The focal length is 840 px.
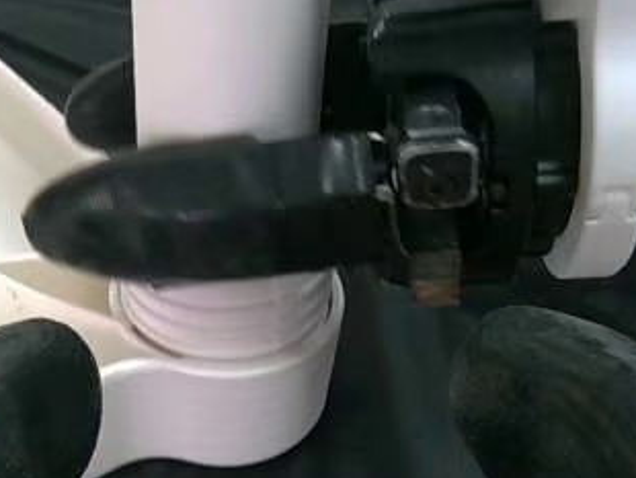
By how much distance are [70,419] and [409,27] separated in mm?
79

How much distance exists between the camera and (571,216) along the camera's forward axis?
139 millimetres

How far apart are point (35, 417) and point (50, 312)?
63mm

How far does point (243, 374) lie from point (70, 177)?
0.137ft

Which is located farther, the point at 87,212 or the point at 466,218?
the point at 466,218

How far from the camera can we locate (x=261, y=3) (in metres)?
0.118

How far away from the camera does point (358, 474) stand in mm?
160

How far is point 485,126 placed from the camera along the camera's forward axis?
13.3 cm

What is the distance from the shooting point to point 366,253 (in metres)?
0.128

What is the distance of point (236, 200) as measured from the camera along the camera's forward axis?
117 mm

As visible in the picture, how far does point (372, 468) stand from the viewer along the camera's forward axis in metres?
0.161

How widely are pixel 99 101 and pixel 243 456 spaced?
0.230 feet

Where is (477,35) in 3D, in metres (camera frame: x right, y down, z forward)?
(0.023, -0.030, 0.132)

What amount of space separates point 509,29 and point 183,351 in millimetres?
70

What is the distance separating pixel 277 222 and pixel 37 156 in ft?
0.352

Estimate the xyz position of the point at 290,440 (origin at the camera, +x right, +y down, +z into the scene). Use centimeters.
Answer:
(-0.5, 3.8, 15.3)

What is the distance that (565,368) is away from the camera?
8.0 cm

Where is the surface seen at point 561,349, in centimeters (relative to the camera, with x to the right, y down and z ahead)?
(2.3, 1.1, 8.3)

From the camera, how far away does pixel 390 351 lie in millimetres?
186
